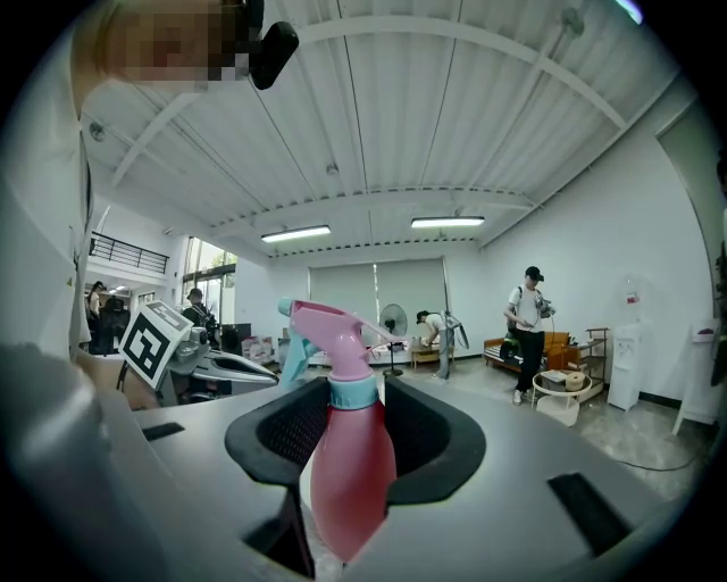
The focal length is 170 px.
(1) Can you tell how far the spot at (372, 263) is from the camera? Tell me briefly.
Solution: 400 cm.
(2) Depth comparison between the spot at (327, 208) and the spot at (364, 177): which is farther? Tell me briefly.
Solution: The spot at (327, 208).
(3) The spot at (468, 155) closer than 300 cm to the lens? True or false?
Solution: true
